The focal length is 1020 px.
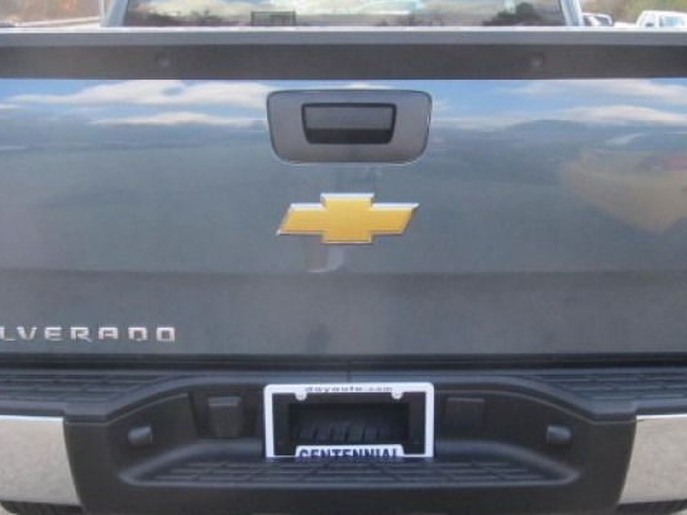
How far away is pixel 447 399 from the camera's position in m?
2.39

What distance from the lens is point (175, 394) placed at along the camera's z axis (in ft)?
7.80

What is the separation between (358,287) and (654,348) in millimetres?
728

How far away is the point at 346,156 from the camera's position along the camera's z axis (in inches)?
91.1

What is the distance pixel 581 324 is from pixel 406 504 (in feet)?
1.93

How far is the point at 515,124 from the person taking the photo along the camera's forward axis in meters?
2.33

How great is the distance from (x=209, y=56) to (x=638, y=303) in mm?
1155

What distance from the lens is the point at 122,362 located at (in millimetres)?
2468

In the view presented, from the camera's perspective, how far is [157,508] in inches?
95.4

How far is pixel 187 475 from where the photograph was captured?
239 cm

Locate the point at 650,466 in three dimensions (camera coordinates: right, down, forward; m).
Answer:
(0.71, 0.48, 2.37)

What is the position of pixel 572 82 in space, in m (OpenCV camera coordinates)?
(0.52, -0.40, 2.34)

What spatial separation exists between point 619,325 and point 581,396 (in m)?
0.21

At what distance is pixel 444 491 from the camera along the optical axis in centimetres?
235

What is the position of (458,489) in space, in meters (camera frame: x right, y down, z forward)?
(0.26, 0.53, 2.35)

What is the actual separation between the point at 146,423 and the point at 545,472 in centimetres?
93

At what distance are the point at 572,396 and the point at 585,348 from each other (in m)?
0.15

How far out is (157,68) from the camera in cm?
233
